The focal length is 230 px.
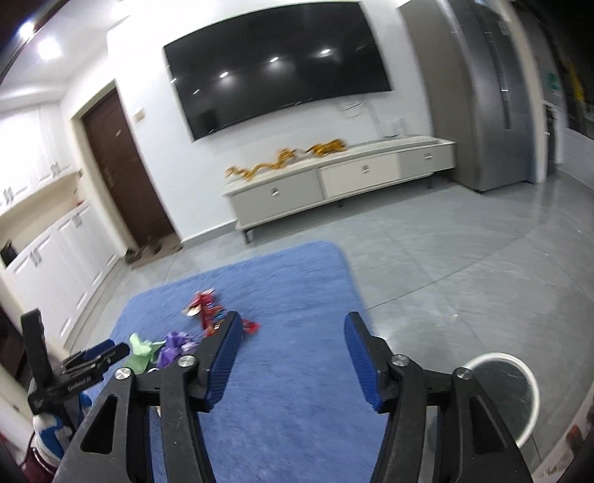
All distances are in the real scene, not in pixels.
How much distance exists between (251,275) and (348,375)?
27.5 centimetres

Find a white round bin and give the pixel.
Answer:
(513, 394)

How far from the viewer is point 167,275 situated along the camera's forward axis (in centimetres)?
162.8

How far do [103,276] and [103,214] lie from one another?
2.417 feet

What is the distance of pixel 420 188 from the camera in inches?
63.20

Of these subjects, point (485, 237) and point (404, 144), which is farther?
point (404, 144)

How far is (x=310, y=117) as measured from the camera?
1447mm

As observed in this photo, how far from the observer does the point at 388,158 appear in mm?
1396

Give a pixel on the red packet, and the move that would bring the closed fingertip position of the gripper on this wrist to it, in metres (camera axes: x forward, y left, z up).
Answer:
[206,310], offset (0.237, 0.149, -0.053)

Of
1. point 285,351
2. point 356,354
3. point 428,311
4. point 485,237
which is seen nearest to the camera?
point 356,354

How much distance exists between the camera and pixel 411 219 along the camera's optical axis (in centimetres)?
128.8

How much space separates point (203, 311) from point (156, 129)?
66.50 inches

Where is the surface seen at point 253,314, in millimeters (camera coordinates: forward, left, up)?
(359, 65, -91)

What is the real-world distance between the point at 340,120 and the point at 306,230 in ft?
2.944

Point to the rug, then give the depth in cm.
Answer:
(297, 290), 37.6 cm

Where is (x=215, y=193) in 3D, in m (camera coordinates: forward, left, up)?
(1.674, 0.605, 0.510)

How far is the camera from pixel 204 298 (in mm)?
390

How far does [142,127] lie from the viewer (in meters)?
1.276

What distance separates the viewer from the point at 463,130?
45.69 inches

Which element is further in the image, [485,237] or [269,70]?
[269,70]
